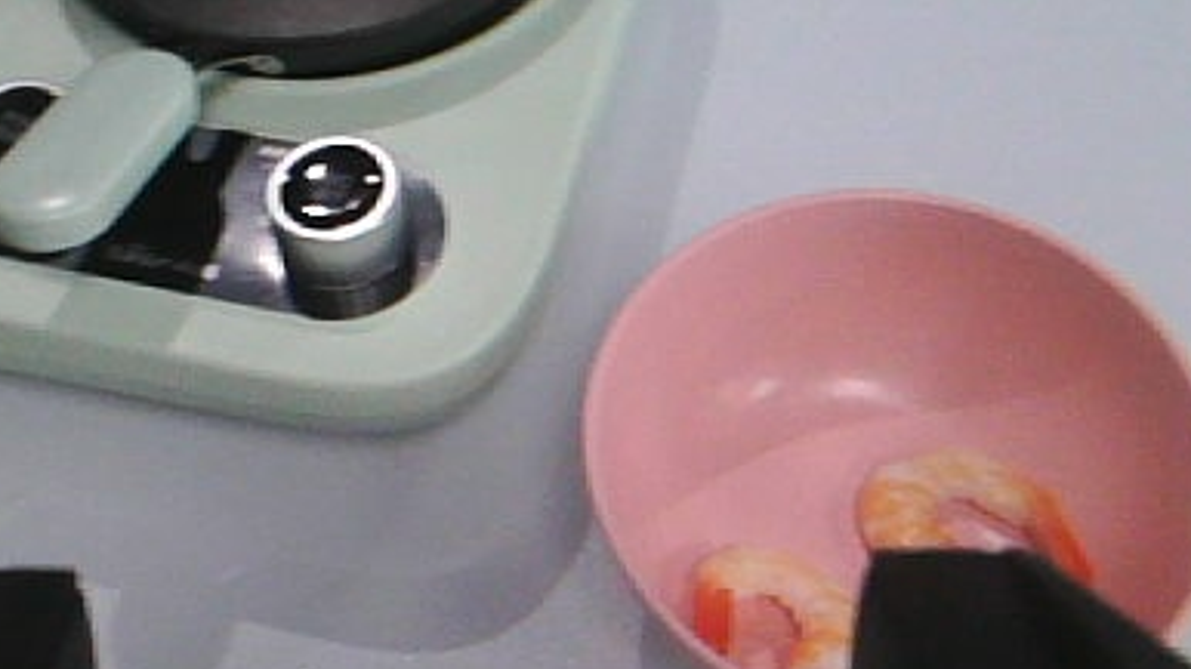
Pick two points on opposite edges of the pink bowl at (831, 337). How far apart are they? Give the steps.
True span ≈ 13.2 cm
Opposite edges: (602, 520), (1185, 361)
Span in the image = sqrt((1185 - 602)^2 + (520 - 361)^2) = 604 px
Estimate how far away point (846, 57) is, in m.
0.470
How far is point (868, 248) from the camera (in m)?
0.372
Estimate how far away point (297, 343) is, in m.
0.357
